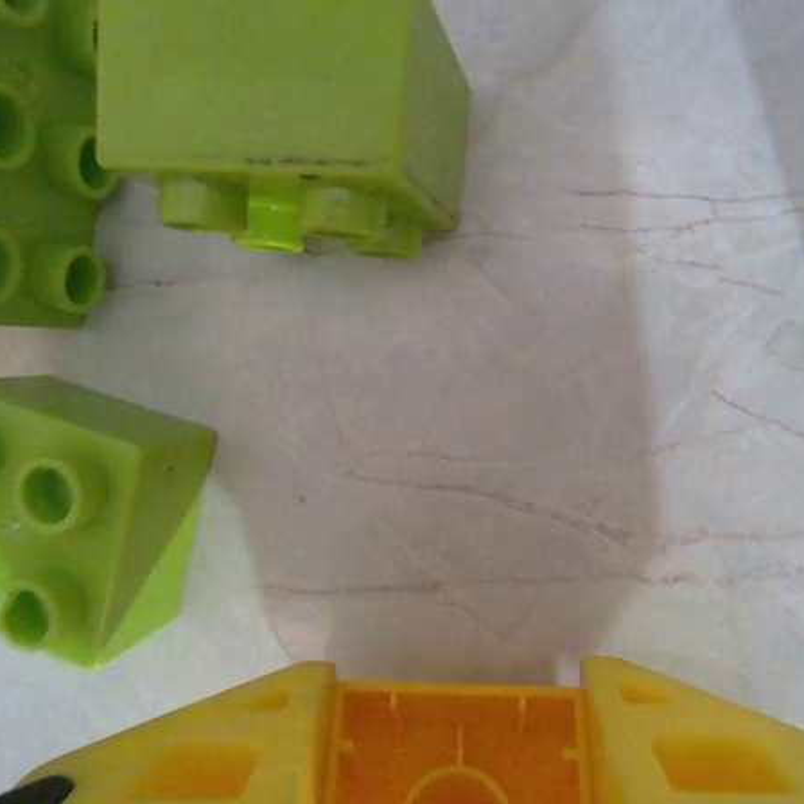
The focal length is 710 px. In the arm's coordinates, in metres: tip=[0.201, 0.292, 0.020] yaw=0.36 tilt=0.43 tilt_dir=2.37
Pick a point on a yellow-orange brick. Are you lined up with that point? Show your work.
Yellow-orange brick: pixel (454, 790)
Going straight down, the gripper lands at: (453, 699)
Offset right in the image ≈ 0.002 m
Offset up in the image ≈ -0.005 m
Image right, in the arm's axes = (cos(yaw), sin(yaw)) = (cos(0.36), sin(0.36)) = (0.936, 0.352)
Image up, in the arm's axes = (-sin(yaw), cos(yaw)) = (-0.352, 0.936)
Move = offset right × image right + offset up × image up = 0.002 × (0.936, 0.352) + (-0.005) × (-0.352, 0.936) = (0.004, -0.004) m
New position = tip + move = (0.201, 0.292) + (0.004, -0.004) = (0.205, 0.288) m
Distance to move = √(0.004² + (-0.004)²) = 0.006 m
Lined up (within 0.02 m)? 0.006 < 0.02, so yes
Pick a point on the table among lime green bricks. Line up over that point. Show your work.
Table among lime green bricks: pixel (433, 413)
Going straight down, the gripper lands at: (453, 699)
Offset right in the image ≈ -0.004 m
Offset up in the image ≈ 0.038 m
Image right, in the arm's axes = (cos(yaw), sin(yaw)) = (cos(0.36), sin(0.36)) = (0.936, 0.352)
Image up, in the arm's axes = (-sin(yaw), cos(yaw)) = (-0.352, 0.936)
Move = offset right × image right + offset up × image up = -0.004 × (0.936, 0.352) + 0.038 × (-0.352, 0.936) = (-0.017, 0.034) m
New position = tip + move = (0.201, 0.292) + (-0.017, 0.034) = (0.184, 0.326) m
Distance to move = √((-0.017)² + 0.034²) = 0.038 m
Lined up before the move (within 0.02 m)? 0.038 ≥ 0.02, so no
